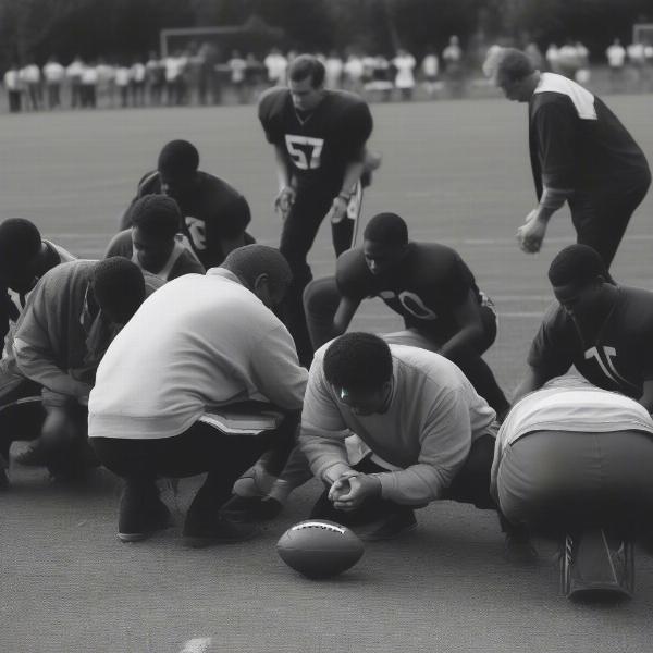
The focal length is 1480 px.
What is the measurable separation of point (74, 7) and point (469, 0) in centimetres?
2057

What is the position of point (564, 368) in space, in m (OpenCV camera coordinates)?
(1.10, 0.19, 6.88)

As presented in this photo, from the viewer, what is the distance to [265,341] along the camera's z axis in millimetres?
6379

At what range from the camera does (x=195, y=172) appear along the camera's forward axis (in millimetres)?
9164

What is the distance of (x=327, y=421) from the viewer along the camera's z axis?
6.29 metres

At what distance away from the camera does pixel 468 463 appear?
623 centimetres

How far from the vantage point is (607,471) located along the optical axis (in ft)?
18.4

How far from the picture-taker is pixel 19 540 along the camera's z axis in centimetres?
652

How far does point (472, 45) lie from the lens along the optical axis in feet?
242

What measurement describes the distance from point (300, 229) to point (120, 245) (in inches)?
104

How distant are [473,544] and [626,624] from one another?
1.15m

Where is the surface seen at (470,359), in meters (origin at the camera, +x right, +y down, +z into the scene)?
(0.76, 0.17, 7.79)

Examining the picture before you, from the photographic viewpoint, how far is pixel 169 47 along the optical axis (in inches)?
2810

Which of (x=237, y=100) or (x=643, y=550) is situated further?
(x=237, y=100)

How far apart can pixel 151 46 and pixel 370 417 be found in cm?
7189

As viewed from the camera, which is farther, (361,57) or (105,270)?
(361,57)

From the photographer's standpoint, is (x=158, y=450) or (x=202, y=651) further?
(x=158, y=450)

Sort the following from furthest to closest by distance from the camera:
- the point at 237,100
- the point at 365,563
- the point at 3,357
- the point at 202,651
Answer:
the point at 237,100 > the point at 3,357 > the point at 365,563 > the point at 202,651

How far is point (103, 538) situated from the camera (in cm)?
654

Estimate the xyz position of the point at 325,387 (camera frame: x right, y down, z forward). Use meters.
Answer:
(0.00, 0.26, 6.18)

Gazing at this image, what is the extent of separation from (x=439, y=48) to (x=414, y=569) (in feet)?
240

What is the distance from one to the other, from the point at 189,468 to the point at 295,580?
0.74 m

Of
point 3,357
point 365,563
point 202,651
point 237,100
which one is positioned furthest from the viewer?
point 237,100
